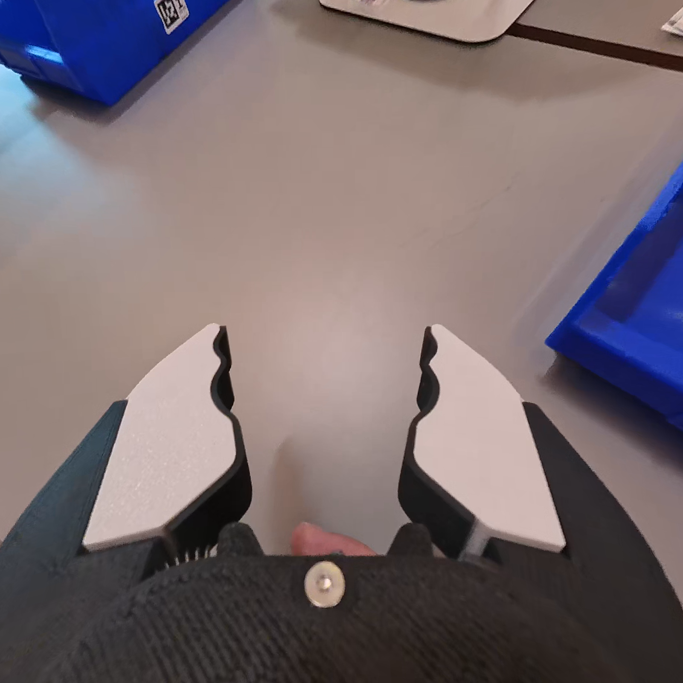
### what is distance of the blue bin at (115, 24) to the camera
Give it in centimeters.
33.3 cm

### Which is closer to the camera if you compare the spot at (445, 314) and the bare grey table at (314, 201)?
the spot at (445, 314)

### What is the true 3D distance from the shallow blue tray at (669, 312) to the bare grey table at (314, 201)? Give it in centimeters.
25.2 cm

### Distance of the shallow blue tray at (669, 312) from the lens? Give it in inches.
8.7 in

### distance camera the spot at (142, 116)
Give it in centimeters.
35.7 cm

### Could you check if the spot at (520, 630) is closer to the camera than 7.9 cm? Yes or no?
yes

